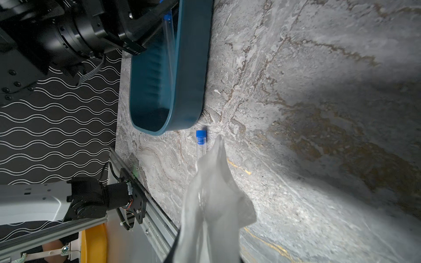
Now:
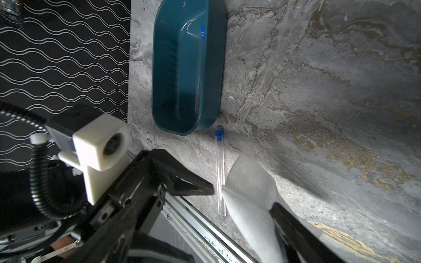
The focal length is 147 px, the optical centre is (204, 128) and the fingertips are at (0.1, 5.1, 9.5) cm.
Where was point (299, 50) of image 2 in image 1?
[299, 22]
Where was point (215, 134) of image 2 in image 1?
[196, 135]
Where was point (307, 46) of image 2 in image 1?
[310, 16]
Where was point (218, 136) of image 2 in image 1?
[200, 138]
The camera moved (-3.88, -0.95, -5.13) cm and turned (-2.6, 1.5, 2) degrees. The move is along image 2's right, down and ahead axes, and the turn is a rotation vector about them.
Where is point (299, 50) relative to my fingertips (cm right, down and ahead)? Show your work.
Match in image 1: (299, 22)
Lens distortion: small
Without the rotation = (299, 22) rotated by (2.6, -1.5, -2) degrees = (293, 10)
Disparity in y = 10 − 50 = -40 px
Pixels from centre = 10 − 128 = -118 px
Depth = (focal length × move down − pixels from centre × move ahead) / disparity = (147 × (-0.95) − (-118) × (-5.13)) / (-40) = (-139.65 − 605.34) / (-40) = -744.99 / (-40) = 18.6 cm
Right of the camera ≈ 12.1 cm
Down from the camera ≈ -9.3 cm
Offset = (right, down, depth) − fingertips = (12.1, -9.3, 18.6) − (0.1, 5.1, 9.5) = (12.0, -14.4, 9.1) cm
Between the fingers? no
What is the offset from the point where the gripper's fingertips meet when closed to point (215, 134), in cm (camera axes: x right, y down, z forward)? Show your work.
Match in image 1: (196, 135)
Lens distortion: small
Without the rotation = (196, 135) rotated by (2.6, -1.5, -2) degrees = (192, 129)
Disparity in x = 192 − 215 = -23 px
Pixels from centre = 192 − 204 = -12 px
Depth = (focal length × move right − pixels from centre × move ahead) / disparity = (147 × (-3.88) − (-12) × (-5.13)) / (-23) = (-570.36 − 61.56) / (-23) = -631.92 / (-23) = 27.5 cm
Right of the camera = (x − centre x) × depth / focal length = (215 − 204) × 27.5 / 147 = 2.1 cm
Down from the camera = (y − centre y) × depth / focal length = (134 − 128) × 27.5 / 147 = 1.1 cm
Offset = (right, down, depth) − fingertips = (2.1, 1.1, 27.5) − (0.1, 5.1, 9.5) = (2.0, -4.0, 18.0) cm
Between the fingers? no
